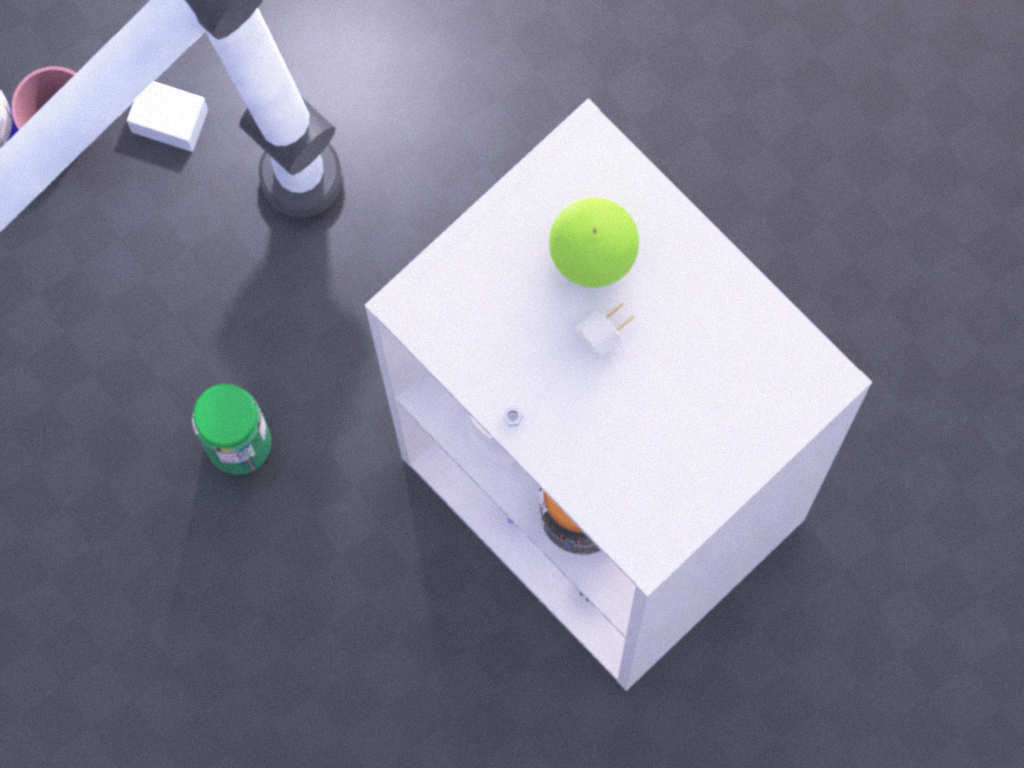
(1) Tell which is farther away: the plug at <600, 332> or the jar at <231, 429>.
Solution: jar
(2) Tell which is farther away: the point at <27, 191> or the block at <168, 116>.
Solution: block at <168, 116>
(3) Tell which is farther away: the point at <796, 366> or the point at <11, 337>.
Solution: point at <11, 337>
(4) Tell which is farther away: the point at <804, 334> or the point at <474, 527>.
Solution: point at <474, 527>
